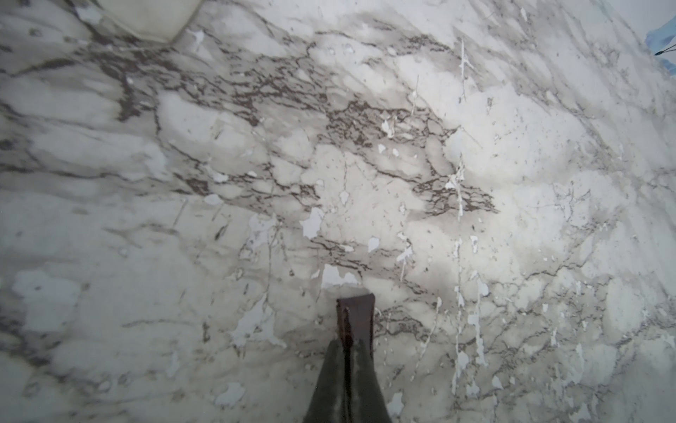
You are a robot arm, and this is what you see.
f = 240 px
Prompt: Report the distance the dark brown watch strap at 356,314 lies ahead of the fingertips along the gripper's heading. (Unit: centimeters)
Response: 0.8 centimeters

